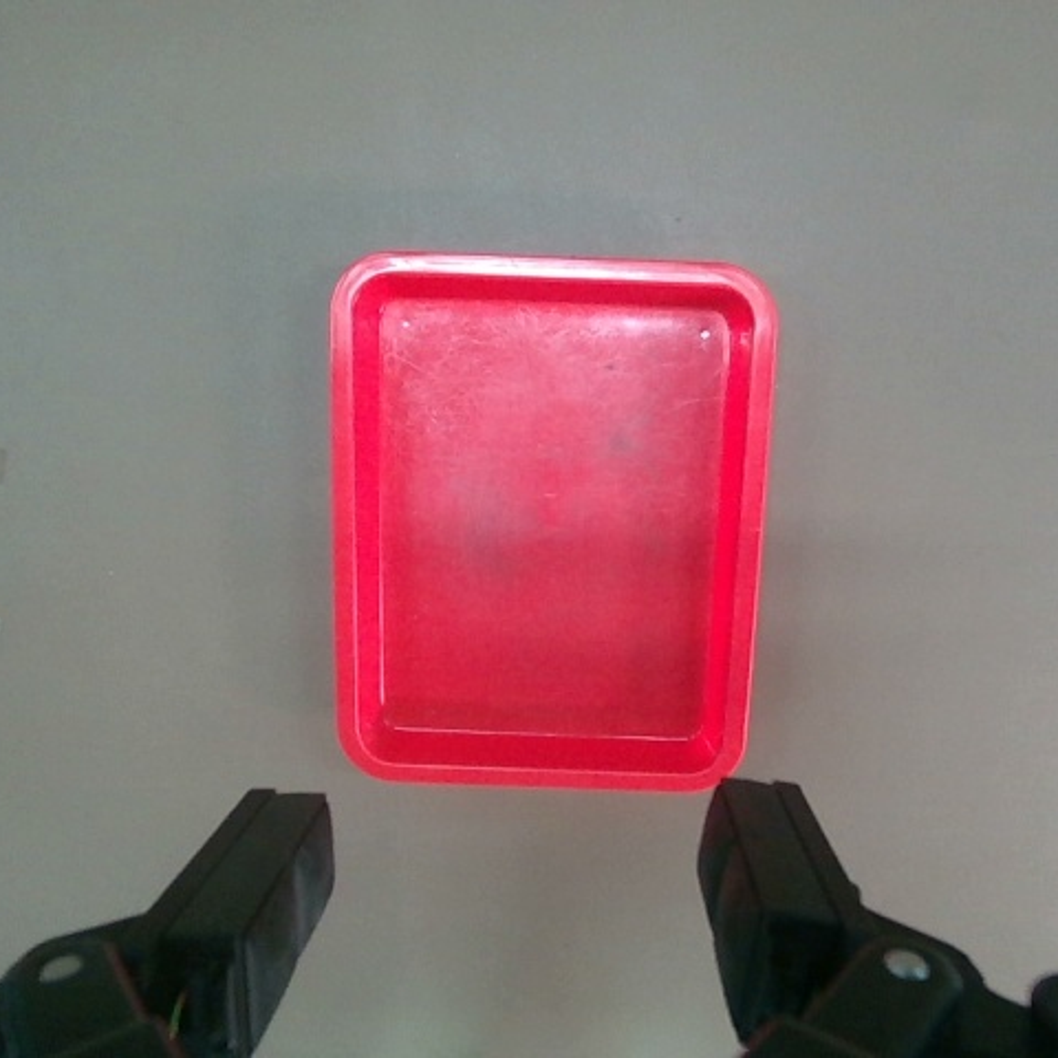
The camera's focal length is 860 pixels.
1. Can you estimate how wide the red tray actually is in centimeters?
approx. 26.4 centimetres
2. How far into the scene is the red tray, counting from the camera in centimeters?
approx. 54.3 centimetres
